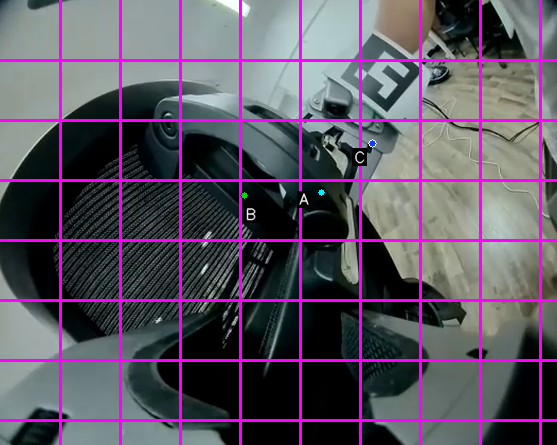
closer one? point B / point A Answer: point A
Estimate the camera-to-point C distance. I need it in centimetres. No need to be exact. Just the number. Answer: 15
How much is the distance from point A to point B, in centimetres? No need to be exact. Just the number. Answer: 6
